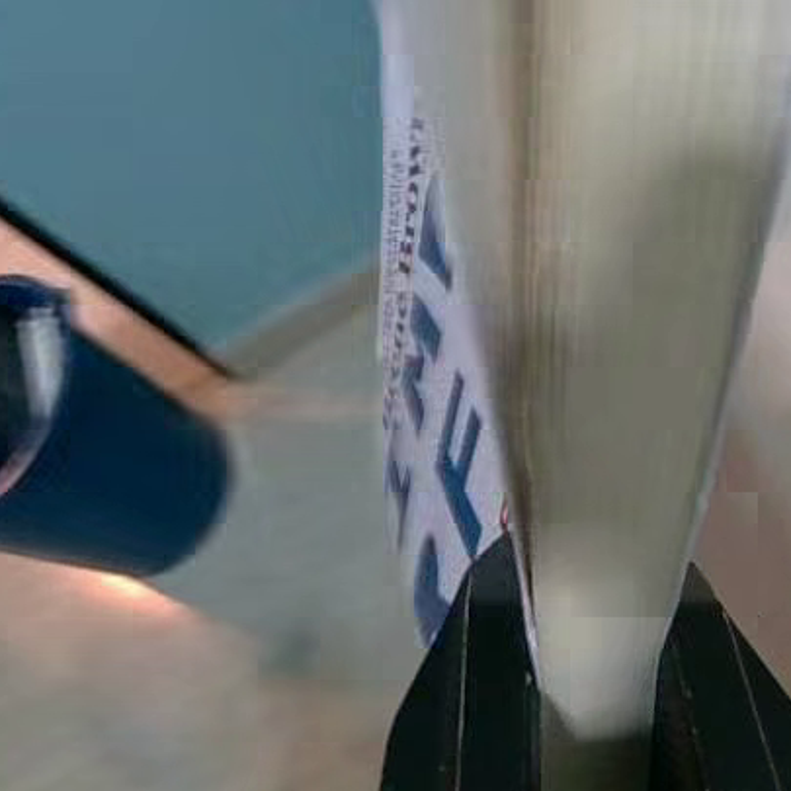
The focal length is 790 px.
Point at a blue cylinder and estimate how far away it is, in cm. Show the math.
Location: (127, 489)
Edges: (39, 556), (70, 320)
Size in the image = √((70 − 39)² + (556 − 320)²) = 238 px
Actual size ≈ 24.7 cm
Distance = focal length × actual size ÷ size in the image = 790 × 24.7 ÷ 238 = 82.0 cm
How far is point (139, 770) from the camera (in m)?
0.890
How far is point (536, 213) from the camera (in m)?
0.058
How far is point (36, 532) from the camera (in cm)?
79.5
